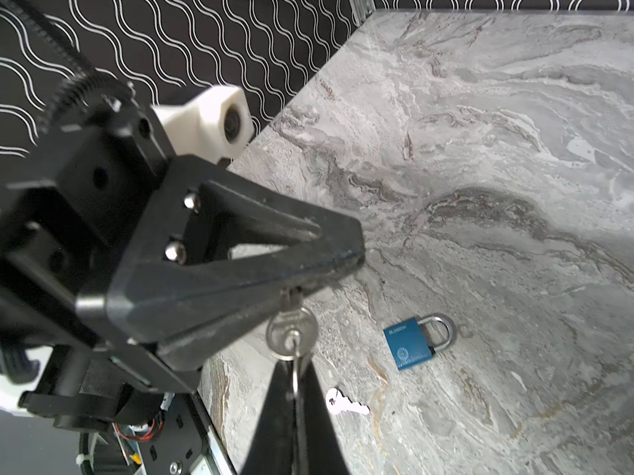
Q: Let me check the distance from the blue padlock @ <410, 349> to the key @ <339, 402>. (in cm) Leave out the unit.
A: 8.7
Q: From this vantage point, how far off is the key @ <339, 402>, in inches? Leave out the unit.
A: 12.3
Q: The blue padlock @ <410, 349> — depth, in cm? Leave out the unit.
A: 29.8
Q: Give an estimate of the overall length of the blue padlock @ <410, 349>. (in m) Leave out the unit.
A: 0.065
